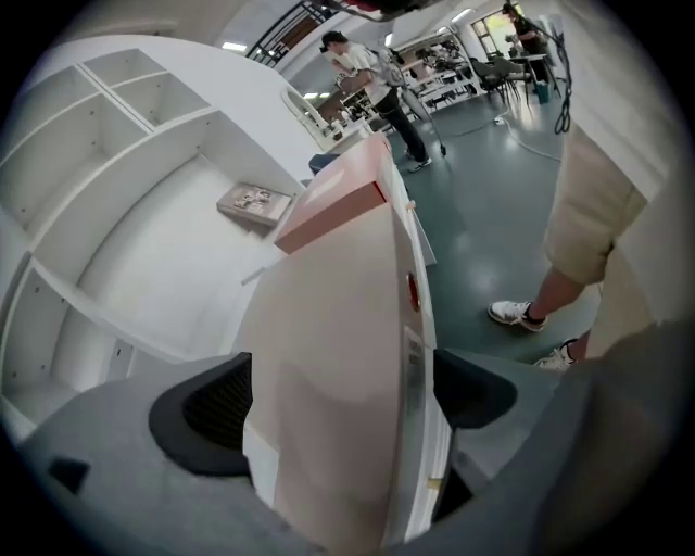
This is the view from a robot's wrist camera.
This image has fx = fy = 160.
lens-to-pink box at (337,200) distance: 216 millimetres
lens-to-spot at pixel (222,375) distance: 60 millimetres
lens-to-spot at pixel (219,325) distance: 453 millimetres
lens-to-spot at pixel (229,188) distance: 600 millimetres
lens-to-spot at pixel (263,153) distance: 515 millimetres
